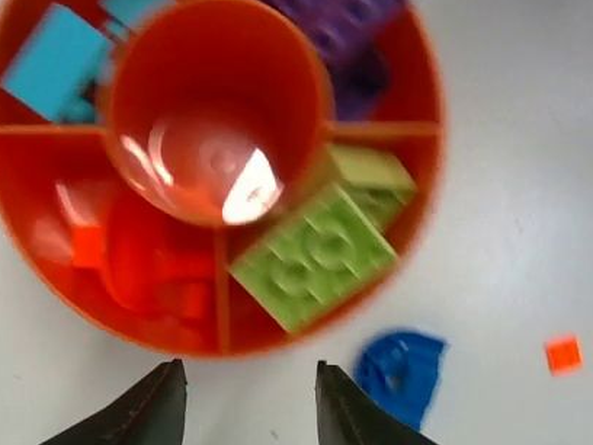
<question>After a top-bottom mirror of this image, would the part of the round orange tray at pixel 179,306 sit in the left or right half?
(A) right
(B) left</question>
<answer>(B)</answer>
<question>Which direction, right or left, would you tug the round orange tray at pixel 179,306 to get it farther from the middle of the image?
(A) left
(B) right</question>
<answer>(A)</answer>
